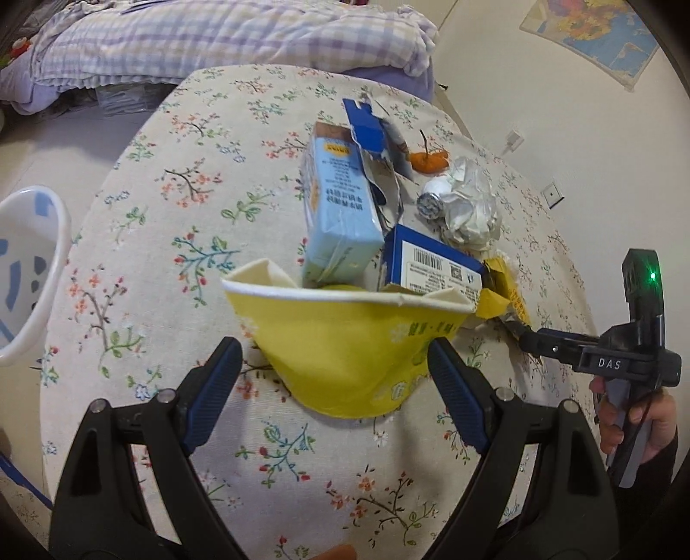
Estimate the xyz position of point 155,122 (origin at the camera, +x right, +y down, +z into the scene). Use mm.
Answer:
(-194, -162, 205)

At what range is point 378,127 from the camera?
159 mm

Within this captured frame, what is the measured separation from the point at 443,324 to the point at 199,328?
12.8 centimetres

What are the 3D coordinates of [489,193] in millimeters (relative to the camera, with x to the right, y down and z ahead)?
(142, -72, 207)

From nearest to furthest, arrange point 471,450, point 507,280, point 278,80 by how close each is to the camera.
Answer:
point 471,450 → point 507,280 → point 278,80

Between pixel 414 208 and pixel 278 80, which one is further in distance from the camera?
pixel 278 80

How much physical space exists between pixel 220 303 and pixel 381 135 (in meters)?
0.15

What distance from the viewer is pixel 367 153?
15.4 cm

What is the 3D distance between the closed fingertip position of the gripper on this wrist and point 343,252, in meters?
0.05

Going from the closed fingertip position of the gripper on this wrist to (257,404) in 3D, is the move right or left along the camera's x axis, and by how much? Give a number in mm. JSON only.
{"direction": "left", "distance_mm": 41}

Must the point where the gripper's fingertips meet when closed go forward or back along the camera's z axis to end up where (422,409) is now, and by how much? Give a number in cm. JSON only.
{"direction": "forward", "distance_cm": 2.3}

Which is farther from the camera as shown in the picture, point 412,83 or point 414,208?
point 412,83

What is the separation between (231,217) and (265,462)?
15.7 cm

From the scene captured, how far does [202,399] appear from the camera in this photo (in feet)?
0.23

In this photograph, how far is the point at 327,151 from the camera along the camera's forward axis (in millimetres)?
162

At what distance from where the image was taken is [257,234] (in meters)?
0.18

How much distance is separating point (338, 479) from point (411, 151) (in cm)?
34.7

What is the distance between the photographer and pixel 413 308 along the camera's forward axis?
3.94 inches

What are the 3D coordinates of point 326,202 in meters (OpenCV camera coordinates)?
(-0.004, -0.036, 0.136)

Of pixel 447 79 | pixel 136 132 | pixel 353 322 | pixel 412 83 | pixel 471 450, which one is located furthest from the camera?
pixel 447 79

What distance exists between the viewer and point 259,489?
101mm

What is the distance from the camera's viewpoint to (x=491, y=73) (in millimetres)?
1081

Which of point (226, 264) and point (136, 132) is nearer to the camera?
point (226, 264)

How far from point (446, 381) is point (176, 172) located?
229mm

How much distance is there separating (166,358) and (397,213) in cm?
20.2

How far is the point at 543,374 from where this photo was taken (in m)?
0.21

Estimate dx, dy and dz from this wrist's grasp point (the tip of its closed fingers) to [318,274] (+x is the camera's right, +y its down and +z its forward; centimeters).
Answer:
(-0.9, -3.3, 2.8)
